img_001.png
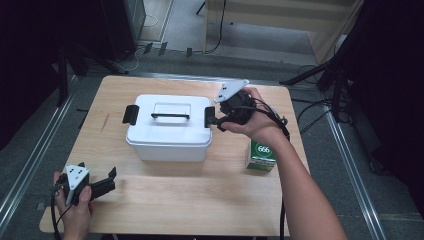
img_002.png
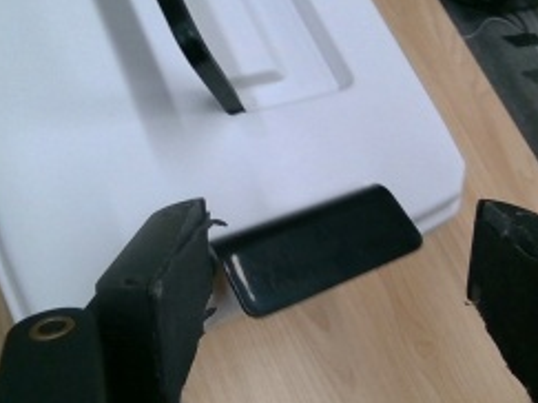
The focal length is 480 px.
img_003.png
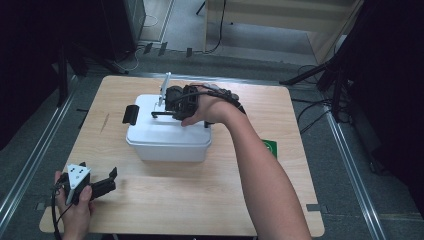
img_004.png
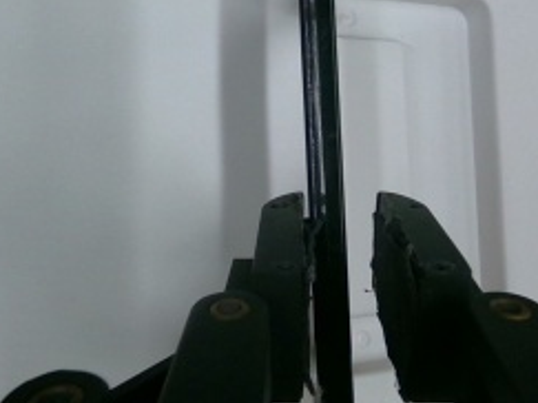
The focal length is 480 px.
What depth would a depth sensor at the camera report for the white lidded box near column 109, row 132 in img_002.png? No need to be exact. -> About 17 centimeters.
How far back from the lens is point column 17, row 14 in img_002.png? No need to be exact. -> About 18 centimeters.
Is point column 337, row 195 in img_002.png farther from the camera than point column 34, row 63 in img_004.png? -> Yep.
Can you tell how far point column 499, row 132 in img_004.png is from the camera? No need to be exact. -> About 15 centimeters.
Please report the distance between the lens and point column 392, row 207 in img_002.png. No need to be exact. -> About 16 centimeters.
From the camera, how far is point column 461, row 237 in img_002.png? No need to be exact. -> About 36 centimeters.
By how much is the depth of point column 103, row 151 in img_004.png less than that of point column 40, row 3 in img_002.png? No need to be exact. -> 5 centimeters.
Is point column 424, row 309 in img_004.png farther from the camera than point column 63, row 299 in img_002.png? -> Nope.
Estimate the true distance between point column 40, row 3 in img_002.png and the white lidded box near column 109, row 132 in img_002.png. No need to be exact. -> About 6 centimeters.
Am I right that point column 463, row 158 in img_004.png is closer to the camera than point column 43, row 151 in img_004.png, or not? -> Nope.
